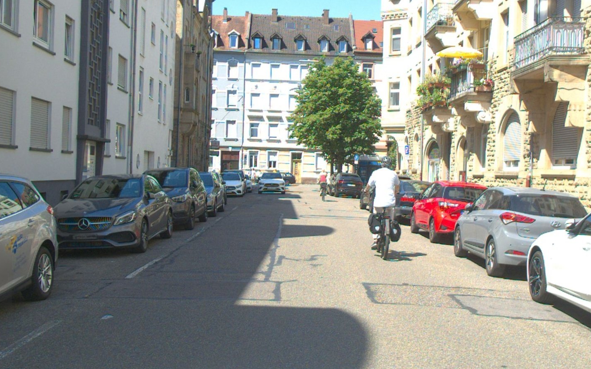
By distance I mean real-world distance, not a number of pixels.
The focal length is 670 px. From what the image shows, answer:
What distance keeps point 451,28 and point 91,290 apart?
25669 mm

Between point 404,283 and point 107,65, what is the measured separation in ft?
62.6

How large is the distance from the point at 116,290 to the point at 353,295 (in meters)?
3.09

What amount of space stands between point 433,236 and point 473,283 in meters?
6.72

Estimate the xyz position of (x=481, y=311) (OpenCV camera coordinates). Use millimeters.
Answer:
(2130, 1390, 7625)

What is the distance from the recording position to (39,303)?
796cm

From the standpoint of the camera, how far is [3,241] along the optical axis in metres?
6.78

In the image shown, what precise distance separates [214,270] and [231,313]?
133 inches

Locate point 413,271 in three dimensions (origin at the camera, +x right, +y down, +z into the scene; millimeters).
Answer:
(1890, 1331, 10641)

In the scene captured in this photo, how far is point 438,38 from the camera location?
102ft

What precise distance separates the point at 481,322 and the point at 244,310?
257 cm

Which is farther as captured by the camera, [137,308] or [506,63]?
[506,63]

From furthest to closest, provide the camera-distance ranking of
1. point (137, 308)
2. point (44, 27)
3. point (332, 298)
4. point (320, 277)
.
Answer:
point (44, 27) > point (320, 277) > point (332, 298) > point (137, 308)

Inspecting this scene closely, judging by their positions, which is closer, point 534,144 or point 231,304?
point 231,304

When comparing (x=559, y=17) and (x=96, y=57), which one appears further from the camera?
(x=96, y=57)

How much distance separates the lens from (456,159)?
30.5 m

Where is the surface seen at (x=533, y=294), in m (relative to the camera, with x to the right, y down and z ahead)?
(3.30, 1.45, 9.20)

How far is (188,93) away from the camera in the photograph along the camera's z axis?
48.4 m

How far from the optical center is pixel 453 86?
90.0 ft

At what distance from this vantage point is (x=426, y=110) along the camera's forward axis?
32266 millimetres

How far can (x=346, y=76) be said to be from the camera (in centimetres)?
5469

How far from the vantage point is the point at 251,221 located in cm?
2029

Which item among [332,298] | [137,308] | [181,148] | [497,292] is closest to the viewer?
[137,308]
